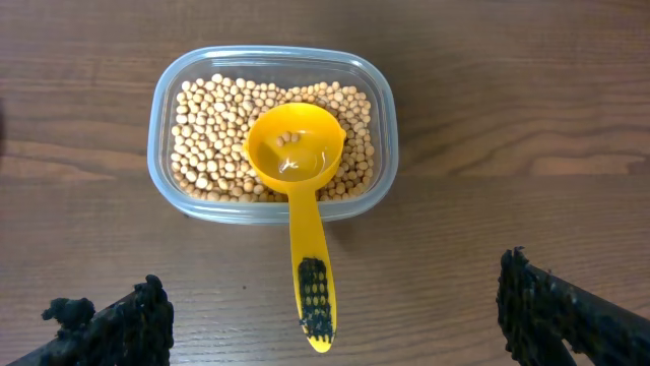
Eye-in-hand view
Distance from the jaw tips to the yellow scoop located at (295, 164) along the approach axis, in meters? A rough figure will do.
0.15 meters.
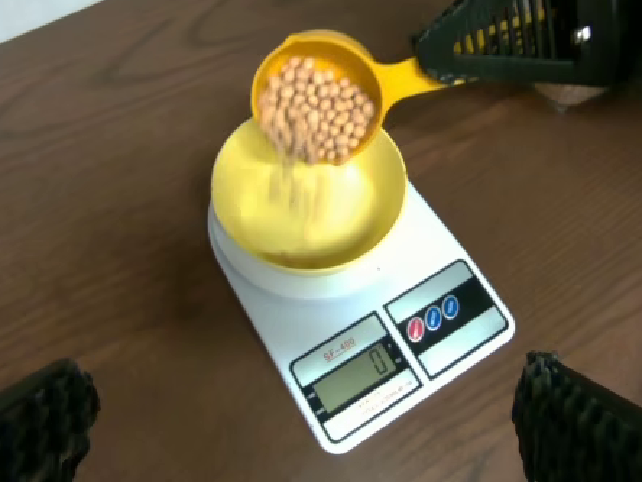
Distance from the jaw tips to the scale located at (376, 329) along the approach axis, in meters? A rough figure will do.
0.17 meters.
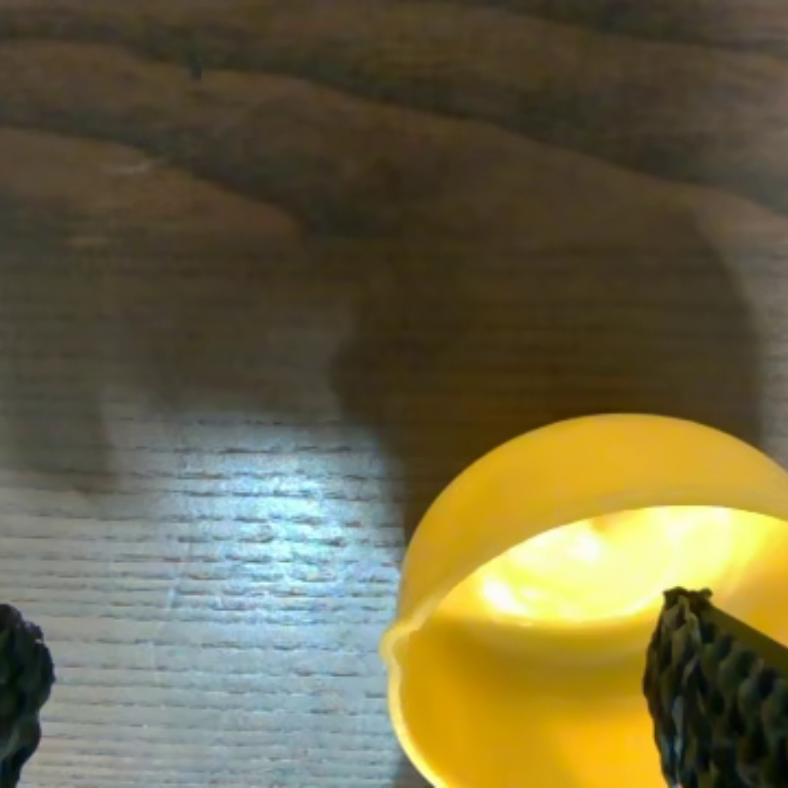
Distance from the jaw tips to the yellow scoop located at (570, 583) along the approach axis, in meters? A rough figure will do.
0.02 meters.
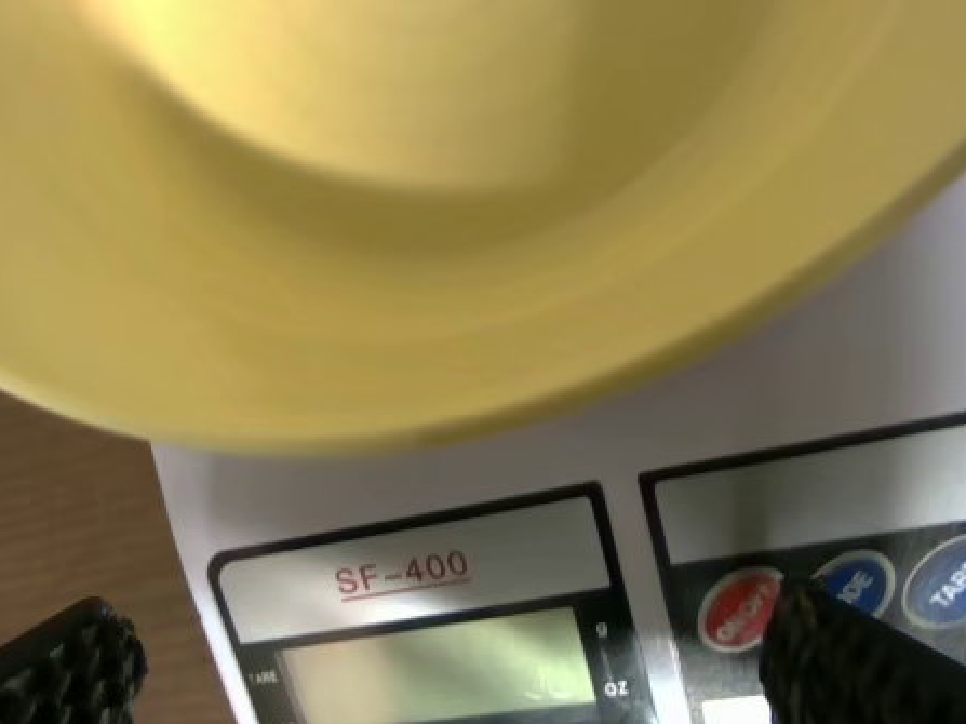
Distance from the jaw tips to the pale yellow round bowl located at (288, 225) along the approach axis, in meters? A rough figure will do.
0.02 meters.
